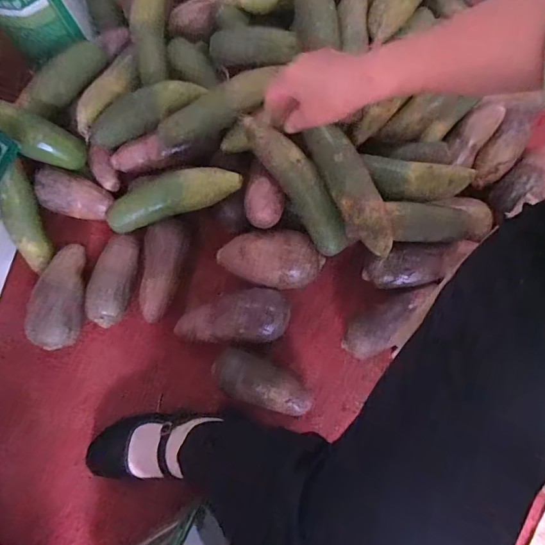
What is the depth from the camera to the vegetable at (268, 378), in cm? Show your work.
Opposite edges: (212, 366), (312, 403)
Physical size parallel to the image plane ≈ 16.1 cm
Size in pixels = sqrt((312 - 212)^2 + (403 - 366)^2) = 107 px
Focal length ≈ 420 px
Distance = focal length * physical size / size in pixels = 420 * 16.1 / 107 = 63.2 cm
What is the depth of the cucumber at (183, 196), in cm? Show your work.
Opposite edges: (106, 218), (241, 175)
Physical size parallel to the image plane ≈ 21.7 cm
Size in pixels = sqrt((241 - 106)^2 + (218 - 175)^2) = 142 px
Distance = focal length * physical size / size in pixels = 420 * 21.7 / 142 = 64.2 cm
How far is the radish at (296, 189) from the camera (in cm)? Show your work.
Opposite edges: (254, 117), (342, 250)
Physical size parallel to the image plane ≈ 23.4 cm
Size in pixels = sqrt((342 - 254)^2 + (250 - 117)^2) = 159 px
Distance = focal length * physical size / size in pixels = 420 * 23.4 / 159 = 61.8 cm
